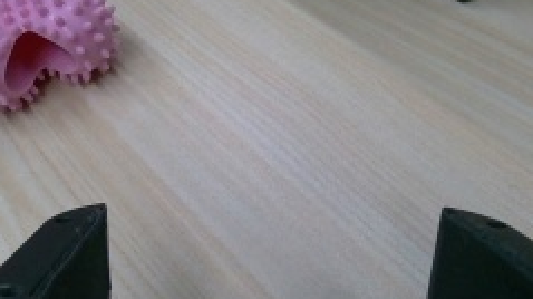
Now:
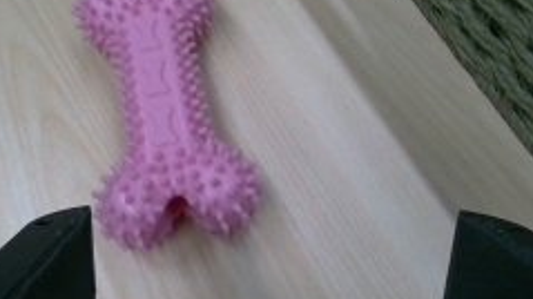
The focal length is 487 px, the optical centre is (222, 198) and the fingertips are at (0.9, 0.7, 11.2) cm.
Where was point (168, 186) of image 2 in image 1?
[13, 22]
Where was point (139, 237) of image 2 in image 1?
out of view
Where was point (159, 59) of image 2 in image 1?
out of view
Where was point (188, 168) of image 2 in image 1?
[31, 2]
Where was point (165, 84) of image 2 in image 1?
out of view
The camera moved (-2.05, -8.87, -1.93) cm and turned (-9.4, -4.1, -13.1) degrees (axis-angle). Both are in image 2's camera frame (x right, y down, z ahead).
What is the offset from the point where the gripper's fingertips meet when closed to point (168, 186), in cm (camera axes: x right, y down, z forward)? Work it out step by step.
Match in image 1: (13, 22)
Lens distortion: small
Without the rotation = (13, 22) rotated by (9.4, 4.1, 13.1) degrees = (94, -111)
Parallax in y = -111 - 186 = -297 px
Pixels from centre = -111 - 198 = -309 px
Depth = (focal length * move down - pixels from centre * move ahead) / parallax = (487 * (-8.87) - (-309) * (-1.93)) / (-297) = (-4319.69 - 596.37) / (-297) = -4916.06 / (-297) = 16.6 cm
Right of the camera = (x - centre x) * depth / focal length = (168 - 222) * 16.6 / 487 = -1.8 cm
Down from the camera = (y - centre y) * depth / focal length = (186 - 198) * 16.6 / 487 = -0.4 cm
Offset = (right, down, depth) - fingertips = (-1.8, -0.4, 16.6) - (0.9, 0.7, 11.2) = (-2.7, -1.1, 5.4) cm
Between the fingers? no
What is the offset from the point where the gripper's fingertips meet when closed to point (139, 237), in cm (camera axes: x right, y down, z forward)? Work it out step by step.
Match in image 1: out of view, so can't triangulate
Estimated depth ~ 16.2 cm
Right of the camera = (x - centre x) * depth / focal length = (139 - 222) * 16.2 / 487 = -2.8 cm
Down from the camera = (y - centre y) * depth / focal length = (237 - 198) * 16.2 / 487 = 1.3 cm
Offset = (right, down, depth) - fingertips = (-2.8, 1.3, 16.2) - (0.9, 0.7, 11.2) = (-3.7, 0.6, 5.0) cm
Between the fingers? no
